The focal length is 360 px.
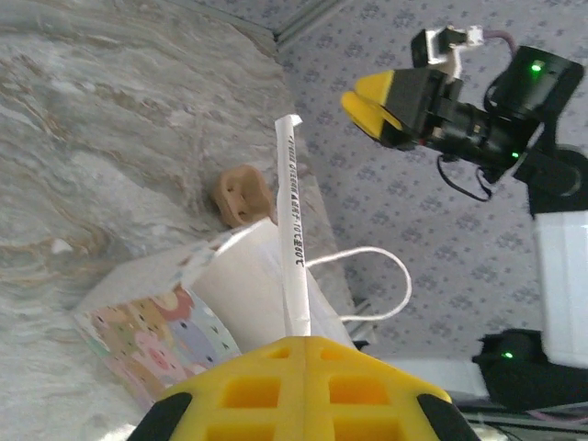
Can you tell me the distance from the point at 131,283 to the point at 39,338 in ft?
0.504

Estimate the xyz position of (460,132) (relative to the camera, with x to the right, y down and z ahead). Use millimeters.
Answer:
(168, -92, 371)

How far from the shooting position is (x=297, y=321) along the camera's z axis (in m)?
0.105

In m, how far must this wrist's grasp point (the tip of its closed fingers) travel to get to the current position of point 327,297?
0.733

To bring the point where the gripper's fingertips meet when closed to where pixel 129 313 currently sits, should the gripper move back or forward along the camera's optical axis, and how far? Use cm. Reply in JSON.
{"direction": "forward", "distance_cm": 23.3}

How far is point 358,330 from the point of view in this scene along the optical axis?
0.878 meters

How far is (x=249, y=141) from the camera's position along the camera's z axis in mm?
741

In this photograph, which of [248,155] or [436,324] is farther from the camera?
[436,324]

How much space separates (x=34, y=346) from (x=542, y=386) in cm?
57.1

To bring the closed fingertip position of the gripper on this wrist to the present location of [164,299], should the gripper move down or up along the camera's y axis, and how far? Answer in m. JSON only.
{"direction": "down", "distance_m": 0.026}

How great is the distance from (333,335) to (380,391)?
338 millimetres

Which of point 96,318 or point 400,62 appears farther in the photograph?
point 400,62

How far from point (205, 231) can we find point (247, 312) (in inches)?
8.37

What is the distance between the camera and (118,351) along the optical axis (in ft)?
1.262

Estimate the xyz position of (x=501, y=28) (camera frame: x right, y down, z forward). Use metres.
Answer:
(0.386, -0.366, 0.679)

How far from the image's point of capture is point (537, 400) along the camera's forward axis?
0.412 metres

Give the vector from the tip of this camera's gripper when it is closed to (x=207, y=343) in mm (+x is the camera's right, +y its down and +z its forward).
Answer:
(-74, 62, 192)

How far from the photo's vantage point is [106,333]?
377mm

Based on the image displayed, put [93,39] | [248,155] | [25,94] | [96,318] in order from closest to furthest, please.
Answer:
[96,318]
[25,94]
[93,39]
[248,155]

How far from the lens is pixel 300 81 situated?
3.153 ft

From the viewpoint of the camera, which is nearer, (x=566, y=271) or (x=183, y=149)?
(x=566, y=271)

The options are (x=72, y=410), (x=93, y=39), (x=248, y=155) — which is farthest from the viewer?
(x=248, y=155)

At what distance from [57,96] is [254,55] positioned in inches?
18.46

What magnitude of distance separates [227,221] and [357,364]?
53.4cm

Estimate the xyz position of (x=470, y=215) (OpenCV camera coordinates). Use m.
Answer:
(0.367, -0.012, 0.764)

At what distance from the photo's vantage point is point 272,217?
648mm

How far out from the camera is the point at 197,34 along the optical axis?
70.1 centimetres
